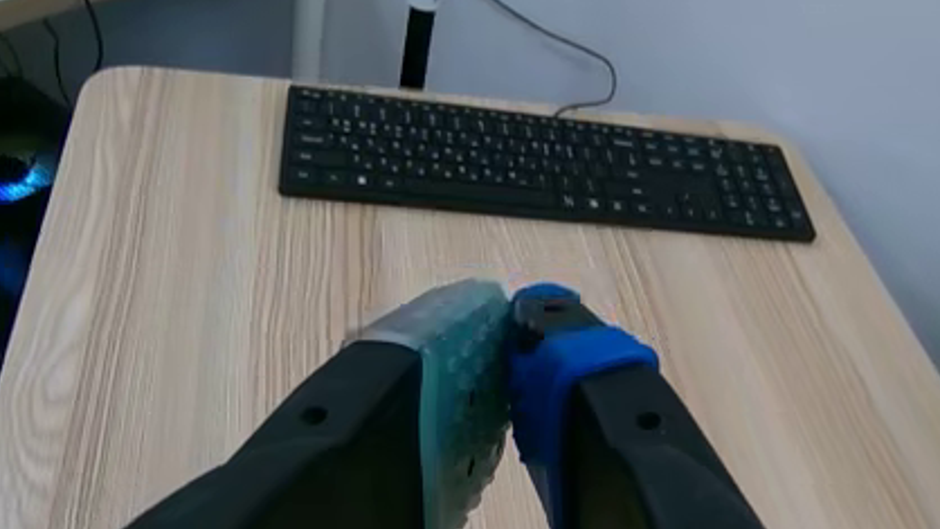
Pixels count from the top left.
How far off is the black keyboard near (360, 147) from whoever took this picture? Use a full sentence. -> The depth of the black keyboard near (360, 147) is 0.639 m.
